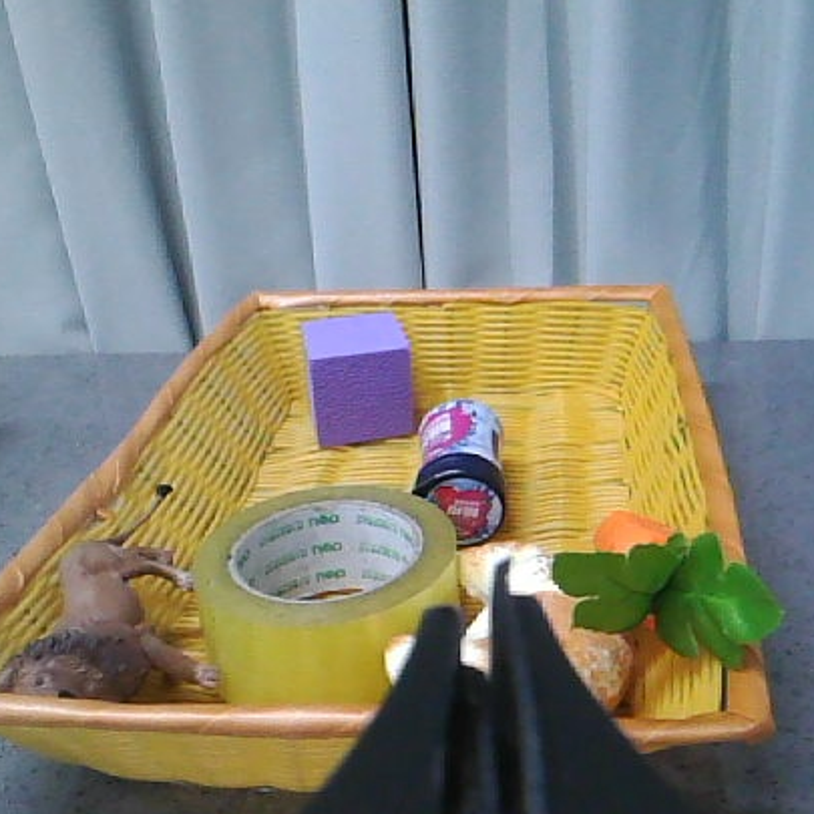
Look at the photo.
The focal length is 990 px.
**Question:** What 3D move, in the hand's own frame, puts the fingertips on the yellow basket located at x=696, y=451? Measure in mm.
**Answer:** right 101 / down 108 / forward 323

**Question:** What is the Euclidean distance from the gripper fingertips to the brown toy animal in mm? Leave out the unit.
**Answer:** 304

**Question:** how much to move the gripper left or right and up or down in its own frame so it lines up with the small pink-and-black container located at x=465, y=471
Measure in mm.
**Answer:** left 6 / down 131

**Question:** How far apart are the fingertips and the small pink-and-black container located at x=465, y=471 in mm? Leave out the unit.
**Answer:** 374

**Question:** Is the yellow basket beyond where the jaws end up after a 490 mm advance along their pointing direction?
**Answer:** no

